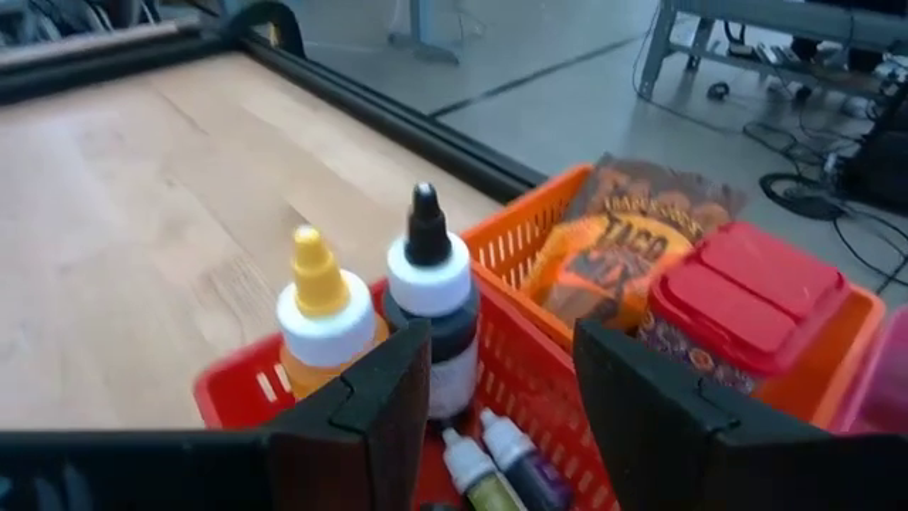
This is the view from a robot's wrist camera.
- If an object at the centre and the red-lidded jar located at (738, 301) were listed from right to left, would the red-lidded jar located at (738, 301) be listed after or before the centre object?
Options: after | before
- before
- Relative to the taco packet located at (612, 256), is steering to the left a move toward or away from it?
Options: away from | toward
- away from
